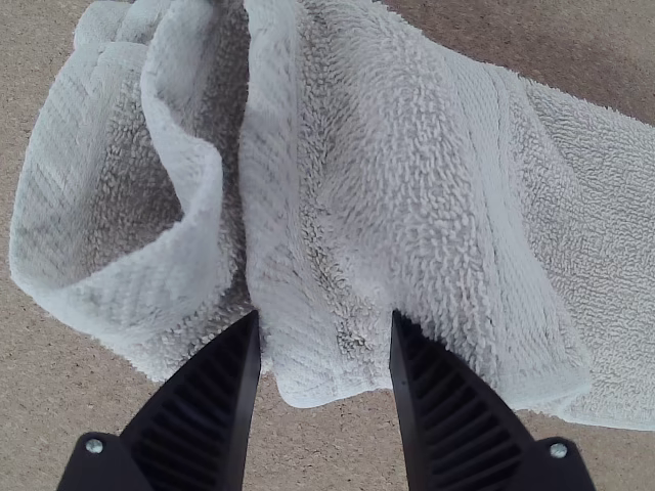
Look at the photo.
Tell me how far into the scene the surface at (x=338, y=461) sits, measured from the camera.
Roughly 17.4 cm.
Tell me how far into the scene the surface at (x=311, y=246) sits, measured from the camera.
Roughly 13.7 cm.
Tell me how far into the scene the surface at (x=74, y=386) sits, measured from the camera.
Roughly 15.9 cm.
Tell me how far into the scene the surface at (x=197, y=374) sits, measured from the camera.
Roughly 10.7 cm.
